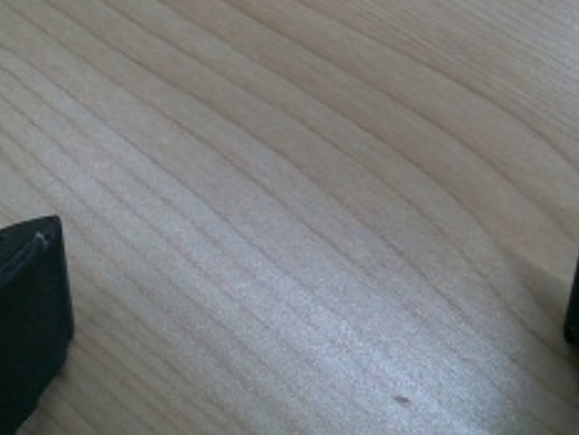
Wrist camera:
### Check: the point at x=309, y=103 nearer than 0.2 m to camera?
Yes

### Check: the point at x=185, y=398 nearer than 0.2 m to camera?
Yes

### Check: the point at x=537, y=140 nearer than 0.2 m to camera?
Yes

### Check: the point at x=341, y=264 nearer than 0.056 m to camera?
No

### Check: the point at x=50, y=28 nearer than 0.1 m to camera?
No

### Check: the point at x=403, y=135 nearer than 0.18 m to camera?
Yes

